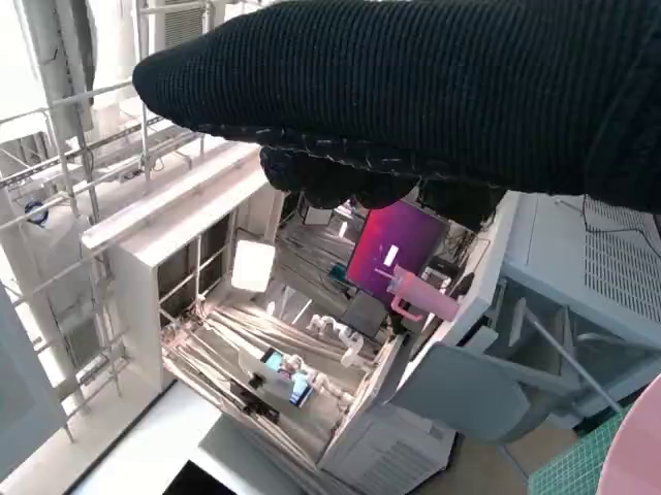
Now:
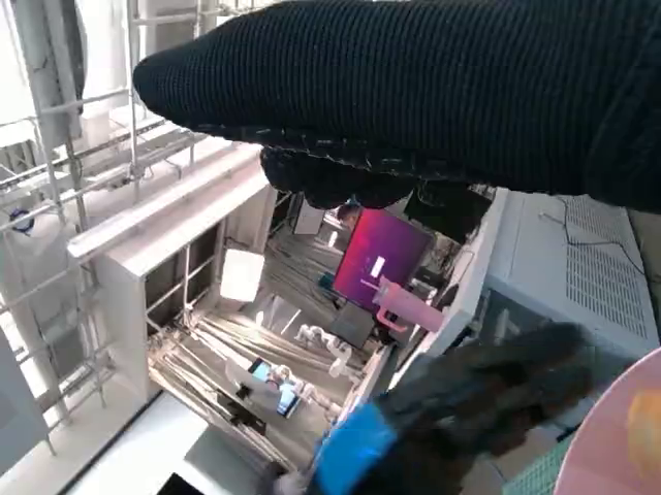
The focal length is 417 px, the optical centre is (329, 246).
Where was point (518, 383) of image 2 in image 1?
moved
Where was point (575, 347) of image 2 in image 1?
moved
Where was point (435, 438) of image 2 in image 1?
moved
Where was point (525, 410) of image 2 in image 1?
moved
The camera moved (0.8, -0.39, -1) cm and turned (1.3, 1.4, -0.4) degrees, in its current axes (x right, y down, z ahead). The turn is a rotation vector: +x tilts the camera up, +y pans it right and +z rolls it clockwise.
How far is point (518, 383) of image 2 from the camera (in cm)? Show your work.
In image 1: it moved, so can't triangulate
Estimated depth ≈ 17.0 cm
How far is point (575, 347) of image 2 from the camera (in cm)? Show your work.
In image 1: it moved, so can't triangulate
Estimated depth ≈ 17.0 cm
